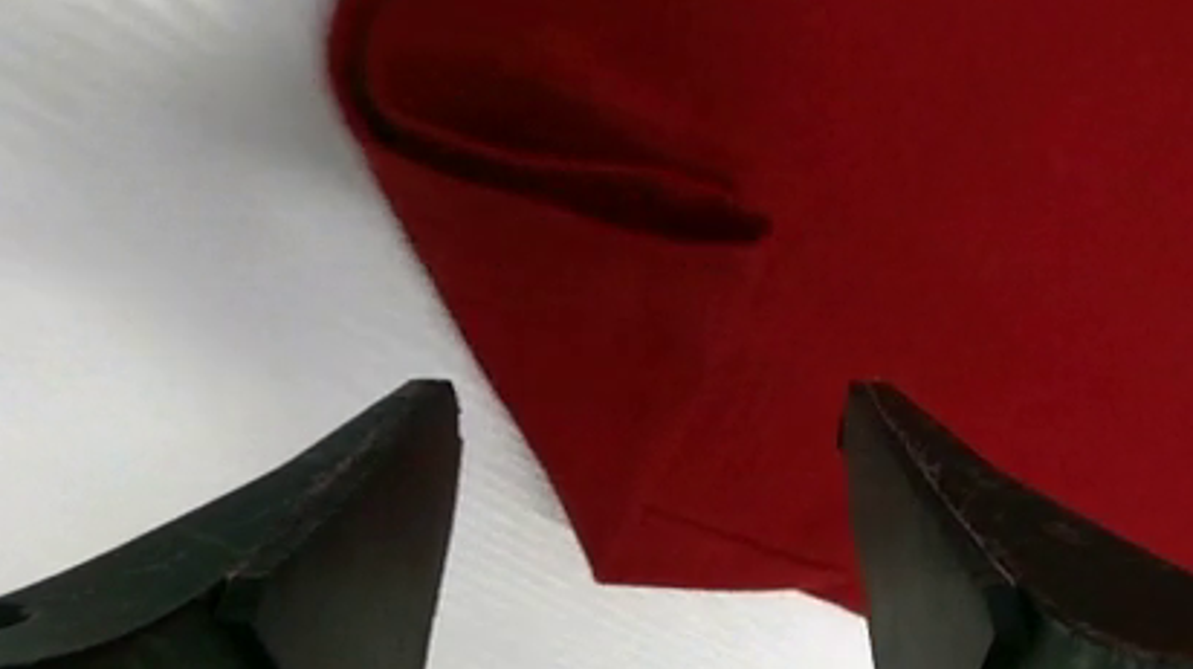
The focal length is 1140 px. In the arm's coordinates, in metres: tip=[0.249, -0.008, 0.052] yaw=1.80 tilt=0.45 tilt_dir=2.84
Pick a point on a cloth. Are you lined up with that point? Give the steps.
Cloth: at (1043, 1)
Where the gripper would land: (595, 255)
Gap right in the picture ≈ 0.074 m
Gap up in the picture ≈ 0.038 m
Picture right, in the arm's axes = (cos(yaw), sin(yaw)) = (cos(1.80), sin(1.80)) = (-0.227, 0.974)
Picture up, in the arm's axes = (-sin(yaw), cos(yaw)) = (-0.974, -0.227)
Move = gap right × picture right + gap up × picture up = 0.074 × (-0.227, 0.974) + 0.038 × (-0.974, -0.227) = (-0.054, 0.063) m
New position = tip + move = (0.249, -0.008) + (-0.054, 0.063) = (0.195, 0.055) m
Distance to move = √((-0.054)² + 0.063²) = 0.083 m
Lined up (within 0.02 m)? 0.083 ≥ 0.02, so no
